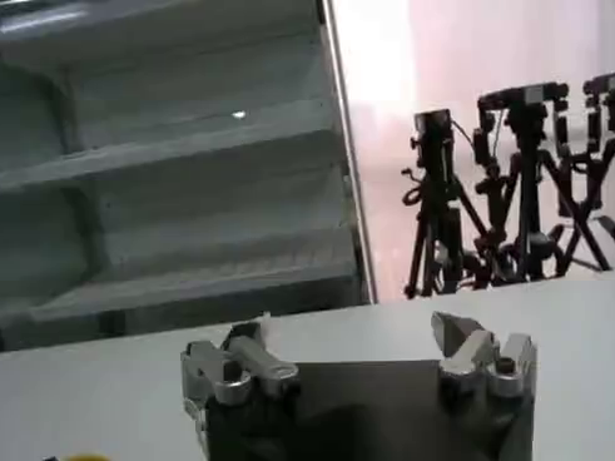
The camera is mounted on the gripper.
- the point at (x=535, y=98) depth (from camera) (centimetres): 105.4
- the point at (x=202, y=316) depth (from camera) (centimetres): 149.0
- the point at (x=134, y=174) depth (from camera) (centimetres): 145.7
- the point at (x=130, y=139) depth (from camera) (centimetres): 145.9
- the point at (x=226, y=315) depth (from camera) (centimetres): 147.9
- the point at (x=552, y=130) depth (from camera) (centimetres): 117.1
